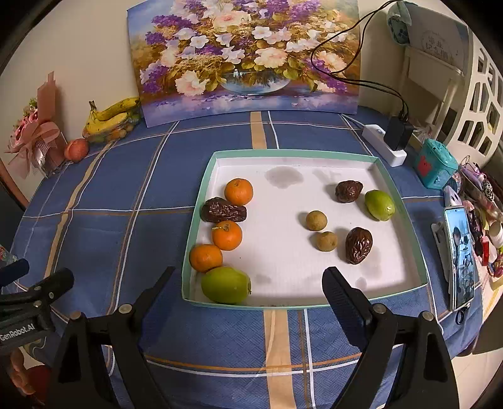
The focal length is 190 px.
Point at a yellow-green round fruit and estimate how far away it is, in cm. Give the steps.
Position in the image: (315, 219)
Edges: (316, 210), (316, 231)
Apparent size = 231 - 210 = 21 px
Real size: about 2.5 cm
Distance from the camera = focal length * real size / apparent size = 190 * 2.5 / 21 = 22.6 cm
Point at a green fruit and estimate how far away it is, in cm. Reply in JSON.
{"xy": [224, 284], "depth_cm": 17.3}
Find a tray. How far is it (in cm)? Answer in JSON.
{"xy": [278, 254], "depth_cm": 22.2}
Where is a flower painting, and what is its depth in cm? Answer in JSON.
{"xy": [203, 57], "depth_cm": 32.9}
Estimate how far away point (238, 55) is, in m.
0.331
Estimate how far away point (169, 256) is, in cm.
22.9
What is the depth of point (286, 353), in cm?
15.7
